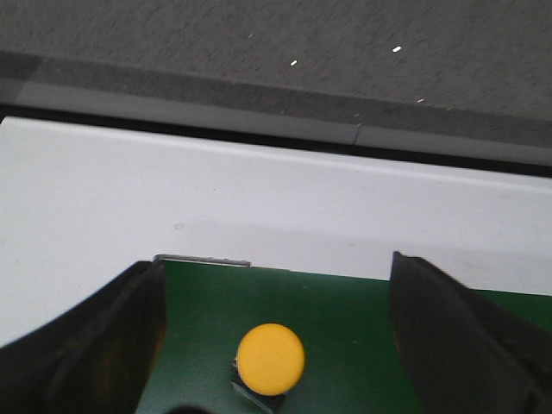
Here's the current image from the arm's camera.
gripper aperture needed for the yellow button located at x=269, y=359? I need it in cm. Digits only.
3.8
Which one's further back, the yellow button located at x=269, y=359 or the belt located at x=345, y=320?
belt
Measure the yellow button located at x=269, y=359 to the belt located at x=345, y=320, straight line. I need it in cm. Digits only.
10.6
